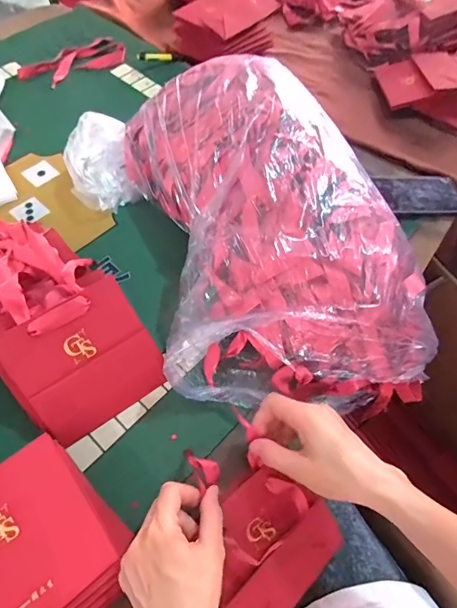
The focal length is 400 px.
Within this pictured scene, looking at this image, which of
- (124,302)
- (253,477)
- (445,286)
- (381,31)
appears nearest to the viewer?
(253,477)

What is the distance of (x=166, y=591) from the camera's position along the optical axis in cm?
30.1

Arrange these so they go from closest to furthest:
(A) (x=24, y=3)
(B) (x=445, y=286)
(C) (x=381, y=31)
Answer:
(B) (x=445, y=286)
(C) (x=381, y=31)
(A) (x=24, y=3)

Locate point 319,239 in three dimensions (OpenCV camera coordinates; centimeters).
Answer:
(9.9, -7.0, 43.9)

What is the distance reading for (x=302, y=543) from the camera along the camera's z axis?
0.416m

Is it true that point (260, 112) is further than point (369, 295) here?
Yes

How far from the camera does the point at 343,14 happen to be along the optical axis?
929mm

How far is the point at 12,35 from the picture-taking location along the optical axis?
2.579ft

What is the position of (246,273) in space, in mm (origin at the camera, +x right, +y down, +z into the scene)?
(21, -35, 466)

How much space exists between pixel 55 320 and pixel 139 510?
8.33 inches

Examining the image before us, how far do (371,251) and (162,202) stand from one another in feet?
0.999

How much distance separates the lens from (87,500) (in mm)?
373

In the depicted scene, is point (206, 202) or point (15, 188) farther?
point (15, 188)

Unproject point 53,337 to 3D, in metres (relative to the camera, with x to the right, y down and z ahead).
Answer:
(-0.182, 0.035, 0.421)

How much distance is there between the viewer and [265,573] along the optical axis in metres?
0.400

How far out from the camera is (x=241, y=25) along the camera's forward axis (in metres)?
0.781

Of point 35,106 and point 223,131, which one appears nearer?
point 223,131

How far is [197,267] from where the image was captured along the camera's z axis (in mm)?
458

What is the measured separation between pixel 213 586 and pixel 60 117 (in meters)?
0.723

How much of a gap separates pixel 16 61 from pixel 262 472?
832 mm

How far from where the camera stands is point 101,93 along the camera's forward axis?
2.428 feet

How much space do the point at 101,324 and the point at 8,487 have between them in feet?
0.578

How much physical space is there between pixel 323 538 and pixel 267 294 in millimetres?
263
